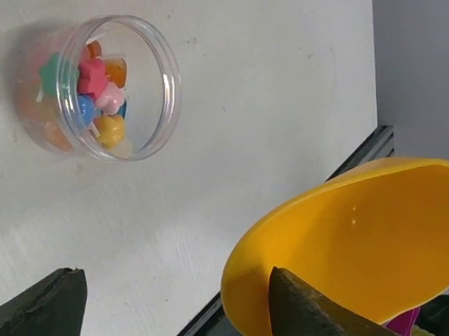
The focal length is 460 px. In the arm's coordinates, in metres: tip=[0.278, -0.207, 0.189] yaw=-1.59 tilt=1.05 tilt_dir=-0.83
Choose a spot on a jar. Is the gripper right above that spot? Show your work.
Jar: at (74, 40)
Spot straight below the gripper: (175, 279)
Error right in the image ≈ 0.060 m (measured in the arm's xy plane; from this camera angle, the point appears left of the landing spot)
Error up in the image ≈ 0.090 m
Image right, in the arm's axes = (cos(yaw), sin(yaw)) = (cos(-1.59), sin(-1.59)) = (-0.019, -1.000)
Image up, in the arm's axes = (-sin(yaw), cos(yaw)) = (1.000, -0.019)
Move = error right × image right + error up × image up = 0.060 × (-0.019, -1.000) + 0.090 × (1.000, -0.019) = (0.089, -0.062) m
Target = tip + move = (0.278, -0.207) + (0.089, -0.062) = (0.367, -0.269) m
Length of the move = √(0.089² + (-0.062)²) = 0.108 m
Lined up (within 0.02 m)? 0.108 ≥ 0.02, so no
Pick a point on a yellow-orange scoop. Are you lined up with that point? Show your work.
Yellow-orange scoop: at (382, 234)
Spot straight below the gripper: (175, 279)
Error right in the image ≈ 0.070 m
Error up in the image ≈ 0.007 m
Image right, in the arm's axes = (cos(yaw), sin(yaw)) = (cos(-1.59), sin(-1.59)) = (-0.019, -1.000)
Image up, in the arm's axes = (-sin(yaw), cos(yaw)) = (1.000, -0.019)
Move = error right × image right + error up × image up = 0.070 × (-0.019, -1.000) + 0.007 × (1.000, -0.019) = (0.006, -0.070) m
Target = tip + move = (0.278, -0.207) + (0.006, -0.070) = (0.284, -0.277) m
Length of the move = √(0.006² + (-0.070)²) = 0.070 m
Lined up (within 0.02 m)? 0.070 ≥ 0.02, so no
